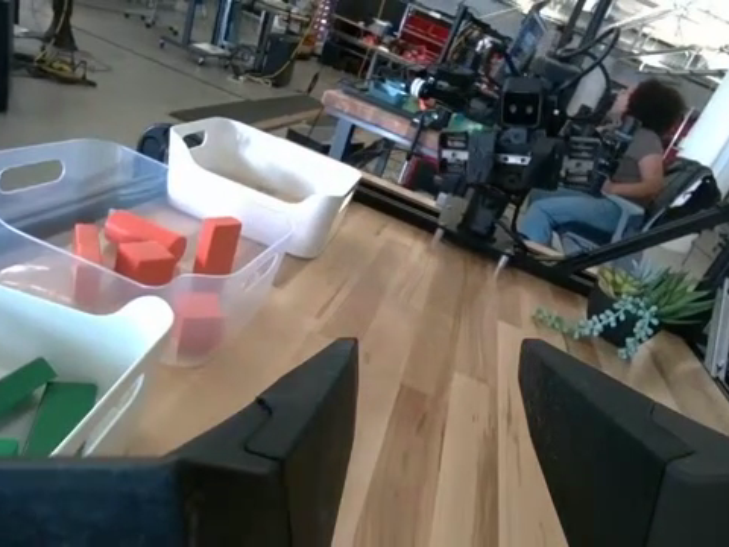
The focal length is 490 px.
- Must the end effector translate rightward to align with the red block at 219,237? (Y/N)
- N
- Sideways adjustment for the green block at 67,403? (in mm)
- 190 millimetres to the left, approximately.
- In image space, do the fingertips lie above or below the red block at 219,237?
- The fingertips appear below the red block at 219,237 in the 2D image.
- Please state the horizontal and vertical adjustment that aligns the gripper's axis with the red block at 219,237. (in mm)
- Move 163 millimetres to the left and 52 millimetres down.
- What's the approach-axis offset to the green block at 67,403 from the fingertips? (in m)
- Roughly 0.125 metres.
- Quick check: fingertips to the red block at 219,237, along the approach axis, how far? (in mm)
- 295 millimetres.
